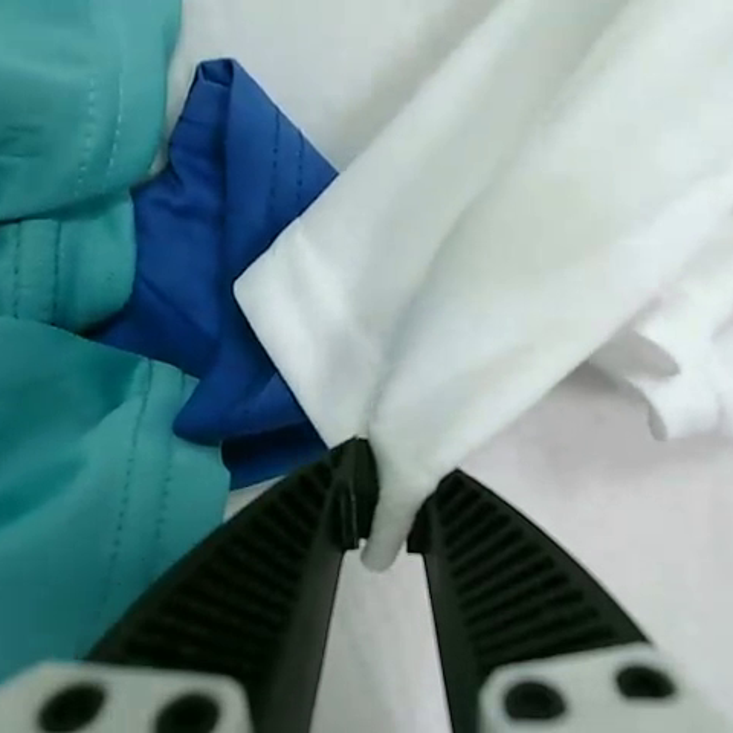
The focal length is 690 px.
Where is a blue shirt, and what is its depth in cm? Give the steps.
Location: (238, 229)
Edge pixels: (203, 445), (218, 61)
Apparent size = sqrt((218 - 203)**2 + (445 - 61)**2) = 384 px
Actual size ~ 8.6 cm
Distance from the camera = focal length * actual size / apparent size = 690 * 8.6 / 384 = 15.5 cm
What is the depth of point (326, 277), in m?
0.14
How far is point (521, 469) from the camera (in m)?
0.17
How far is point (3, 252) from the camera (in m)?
0.14
